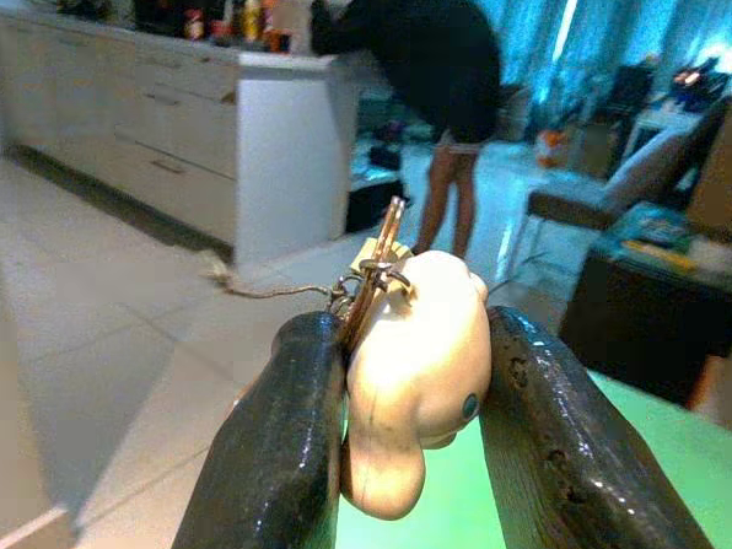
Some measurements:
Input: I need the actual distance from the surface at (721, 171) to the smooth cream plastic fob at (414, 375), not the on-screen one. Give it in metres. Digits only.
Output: 1.216
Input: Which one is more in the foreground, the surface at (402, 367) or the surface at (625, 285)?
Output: surface at (402, 367)
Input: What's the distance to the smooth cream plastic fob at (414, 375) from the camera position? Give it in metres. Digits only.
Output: 0.074
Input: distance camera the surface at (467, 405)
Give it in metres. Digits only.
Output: 0.077
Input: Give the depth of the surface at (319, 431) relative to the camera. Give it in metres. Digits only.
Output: 0.063
